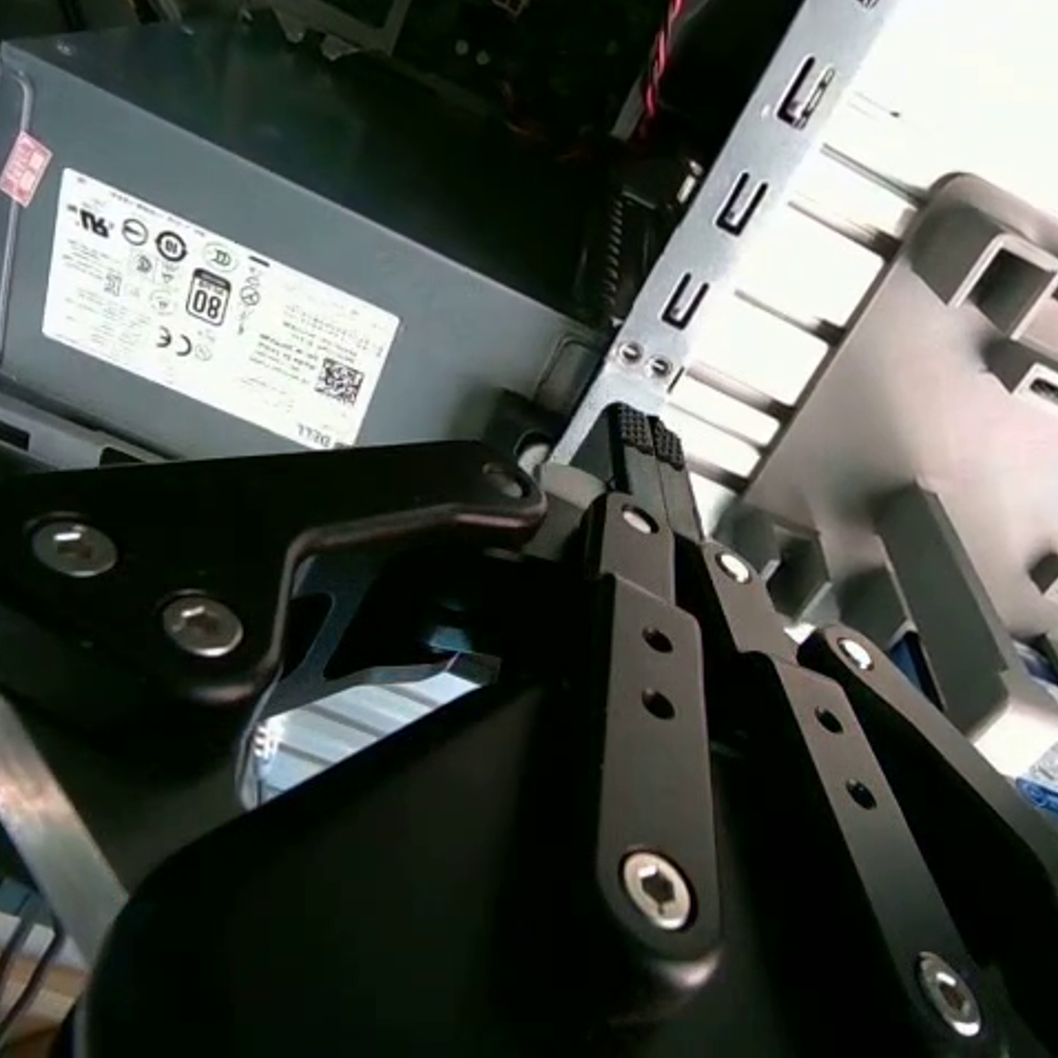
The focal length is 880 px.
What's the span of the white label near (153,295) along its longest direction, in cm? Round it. 8 centimeters.
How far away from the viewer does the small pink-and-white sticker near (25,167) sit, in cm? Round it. 19 centimeters.
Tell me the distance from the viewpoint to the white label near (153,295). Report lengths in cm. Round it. 20 centimeters.
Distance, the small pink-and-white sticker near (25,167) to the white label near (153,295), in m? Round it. 0.04 meters.
